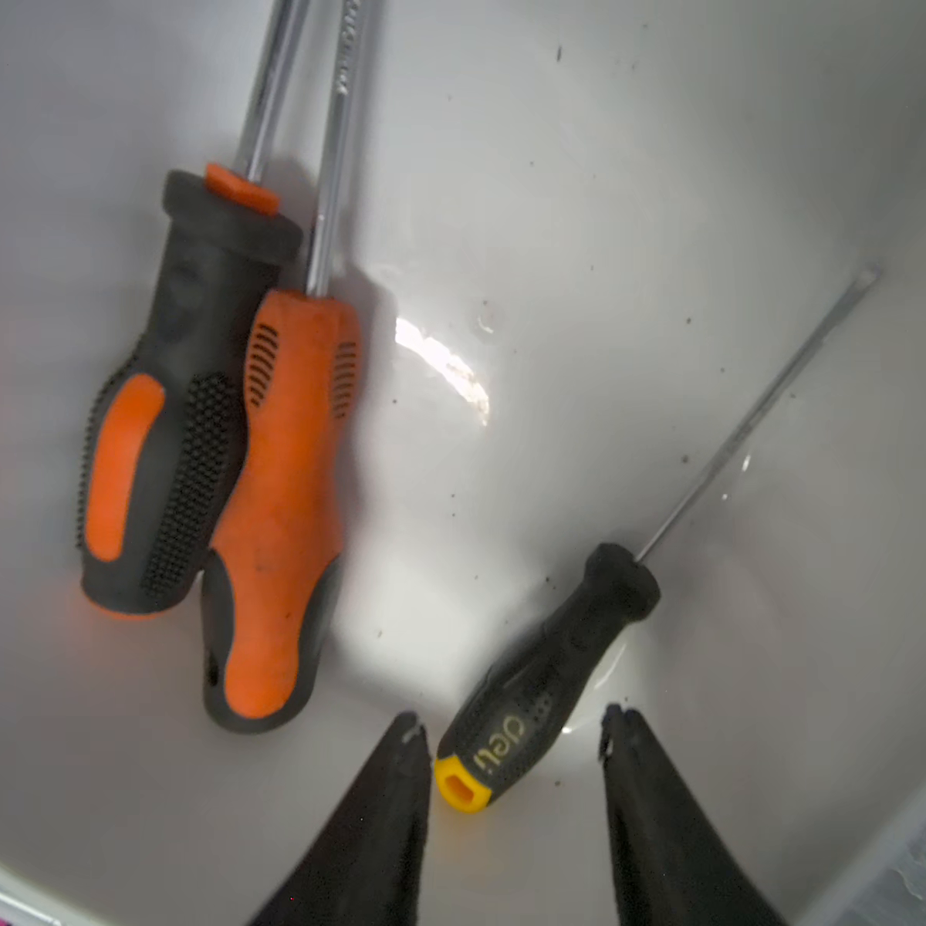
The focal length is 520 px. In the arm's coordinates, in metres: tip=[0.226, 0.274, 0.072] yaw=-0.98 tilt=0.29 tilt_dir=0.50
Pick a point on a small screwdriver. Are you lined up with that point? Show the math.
Small screwdriver: pixel (542, 681)
Spot straight below the gripper: (508, 609)
Gap right in the picture ≈ 0.009 m
Gap up in the picture ≈ -0.008 m
Picture right, in the arm's axes = (cos(yaw), sin(yaw)) = (cos(-0.98), sin(-0.98)) = (0.557, -0.830)
Picture up, in the arm's axes = (-sin(yaw), cos(yaw)) = (0.830, 0.557)
Move = gap right × picture right + gap up × picture up = 0.009 × (0.557, -0.830) + (-0.008) × (0.830, 0.557) = (-0.002, -0.012) m
Goal = tip + move = (0.226, 0.274) + (-0.002, -0.012) = (0.224, 0.262) m
Distance to move = √((-0.002)² + (-0.012)²) = 0.012 m
Lined up (within 0.02 m)? 0.012 < 0.02, so yes
